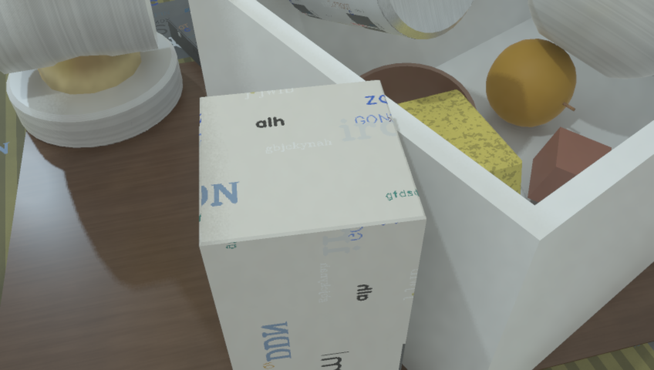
Q1. What's the distance from my viewpoint to the spot at pixel <391, 89>?
Options: 124.4 centimeters | 43.2 centimeters | 73.3 centimeters | 25.5 centimeters
A1. 43.2 centimeters

Q2. Please determine how far apart the spot at pixel <14, 79> and the spot at pixel <528, 82> are.
Options: 64.0 centimeters | 41.5 centimeters
A2. 41.5 centimeters

Q3. camera to the box at <308, 227> distance pls
Options: 9.4 centimeters | 35.5 centimeters | 18.3 centimeters | 68.8 centimeters
A3. 18.3 centimeters

Q4. Let me know the depth of the spot at pixel <193, 184>.
Options: 21.7 centimeters | 46.2 centimeters | 98.2 centimeters
A4. 46.2 centimeters

